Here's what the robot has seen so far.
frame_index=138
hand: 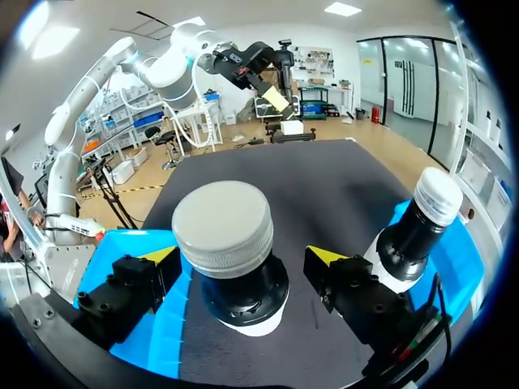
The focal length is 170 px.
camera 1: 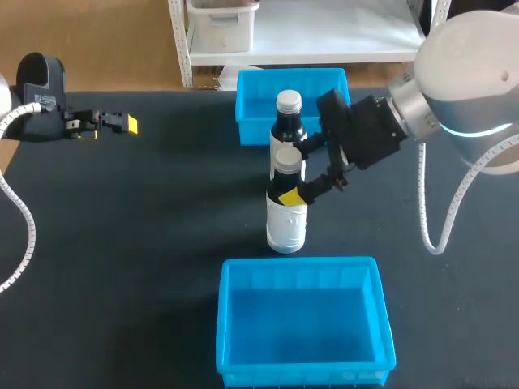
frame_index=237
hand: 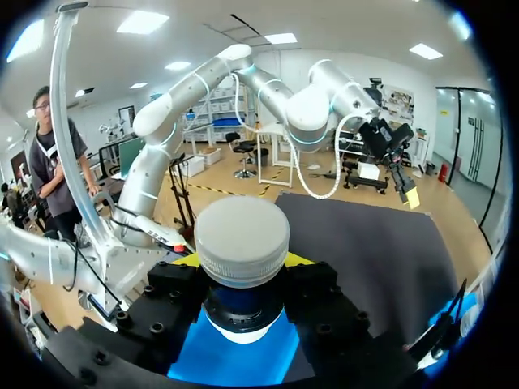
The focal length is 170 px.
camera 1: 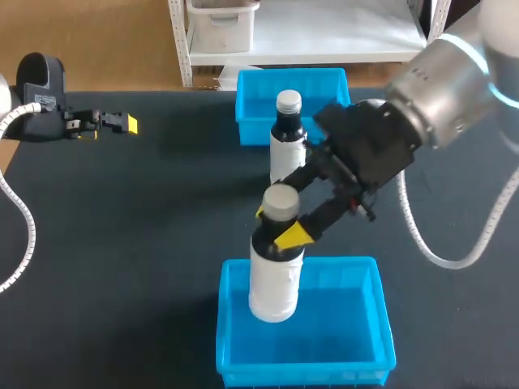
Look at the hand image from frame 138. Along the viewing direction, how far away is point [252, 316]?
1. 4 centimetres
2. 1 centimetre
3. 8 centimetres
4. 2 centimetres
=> 3.
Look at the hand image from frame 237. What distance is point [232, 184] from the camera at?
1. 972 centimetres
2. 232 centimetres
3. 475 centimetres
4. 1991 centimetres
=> 2.
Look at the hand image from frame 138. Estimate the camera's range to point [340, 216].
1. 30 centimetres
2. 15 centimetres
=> 1.
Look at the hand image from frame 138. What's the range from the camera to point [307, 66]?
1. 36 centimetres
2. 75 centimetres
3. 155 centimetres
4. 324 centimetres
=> 4.
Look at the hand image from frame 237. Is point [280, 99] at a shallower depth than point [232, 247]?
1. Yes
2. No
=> 2.
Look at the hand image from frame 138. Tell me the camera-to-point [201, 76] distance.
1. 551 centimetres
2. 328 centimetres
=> 2.
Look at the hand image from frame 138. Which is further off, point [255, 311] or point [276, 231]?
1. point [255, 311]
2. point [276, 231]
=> 2.
